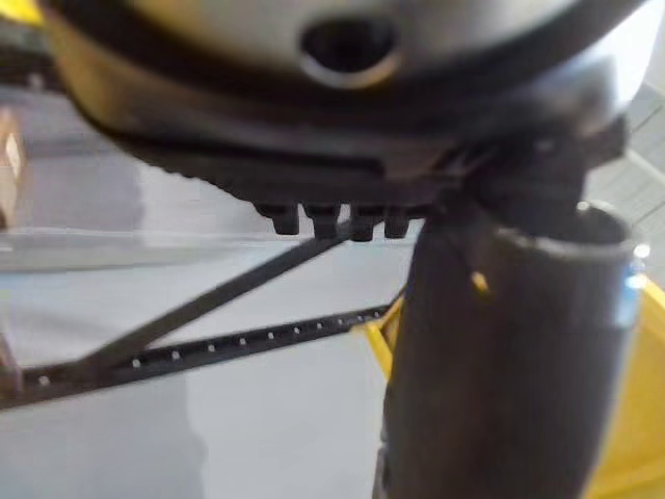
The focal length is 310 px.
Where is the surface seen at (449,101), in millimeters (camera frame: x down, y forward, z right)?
(-23, 43, 14)

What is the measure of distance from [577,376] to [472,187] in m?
0.032

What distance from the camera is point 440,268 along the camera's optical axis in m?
0.053

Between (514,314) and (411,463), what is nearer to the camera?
(514,314)

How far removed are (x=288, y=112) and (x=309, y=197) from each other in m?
0.021

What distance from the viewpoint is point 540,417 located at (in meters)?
0.046

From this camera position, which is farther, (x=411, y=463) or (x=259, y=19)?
(x=411, y=463)

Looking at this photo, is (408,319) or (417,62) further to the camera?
(408,319)

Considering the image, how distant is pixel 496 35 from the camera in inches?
1.54

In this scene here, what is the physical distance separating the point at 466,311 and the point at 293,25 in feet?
0.151

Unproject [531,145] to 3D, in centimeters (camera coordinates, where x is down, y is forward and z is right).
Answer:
(-1.8, 4.8, 2.8)

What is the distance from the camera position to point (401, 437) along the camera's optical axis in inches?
2.60

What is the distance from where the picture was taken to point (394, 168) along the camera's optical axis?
2.10 inches

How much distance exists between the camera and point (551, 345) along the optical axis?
0.043 m

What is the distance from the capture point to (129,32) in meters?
0.039

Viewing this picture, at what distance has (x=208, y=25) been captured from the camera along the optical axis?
0.039 m

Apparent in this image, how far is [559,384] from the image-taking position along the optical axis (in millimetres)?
44

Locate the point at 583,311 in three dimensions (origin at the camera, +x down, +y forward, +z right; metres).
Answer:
(0.006, 0.042, 0.032)

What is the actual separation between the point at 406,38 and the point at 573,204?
3.4cm

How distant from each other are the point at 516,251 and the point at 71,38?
0.215 ft

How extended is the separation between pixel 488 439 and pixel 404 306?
26 millimetres
